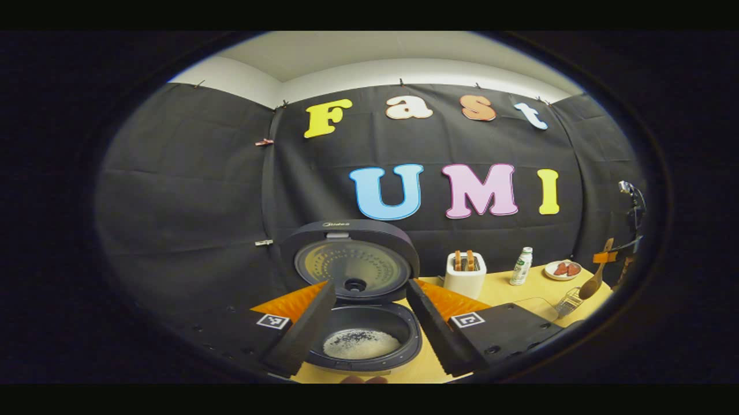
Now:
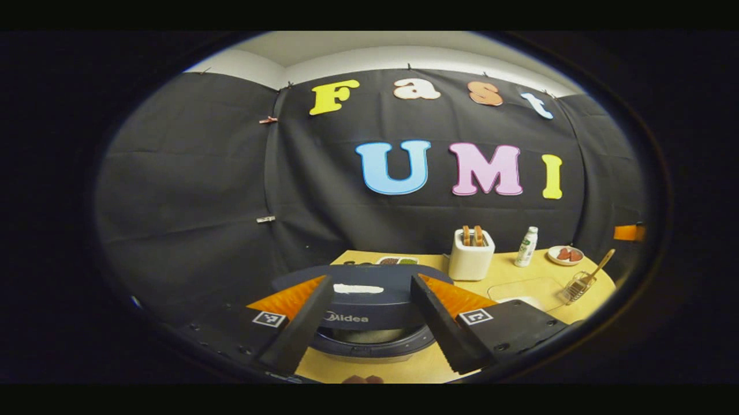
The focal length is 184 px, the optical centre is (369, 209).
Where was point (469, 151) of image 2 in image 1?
[462, 173]
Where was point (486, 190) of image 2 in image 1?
[480, 212]
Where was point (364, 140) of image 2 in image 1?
[357, 165]
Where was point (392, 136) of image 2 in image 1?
[385, 160]
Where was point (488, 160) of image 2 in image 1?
[482, 181]
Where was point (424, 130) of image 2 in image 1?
[416, 152]
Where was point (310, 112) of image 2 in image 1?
[305, 134]
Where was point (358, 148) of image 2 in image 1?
[351, 174]
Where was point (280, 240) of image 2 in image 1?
[278, 262]
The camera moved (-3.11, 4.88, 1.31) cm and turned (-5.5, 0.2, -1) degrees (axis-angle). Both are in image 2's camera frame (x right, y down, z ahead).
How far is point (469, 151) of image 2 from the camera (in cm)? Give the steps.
Same point in image 1: (462, 173)
Lens distortion: too large to triangulate
Estimated depth ≈ 71.9 cm
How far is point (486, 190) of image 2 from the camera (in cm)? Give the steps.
Same point in image 1: (480, 212)
Lens distortion: too large to triangulate
Estimated depth ≈ 73.9 cm
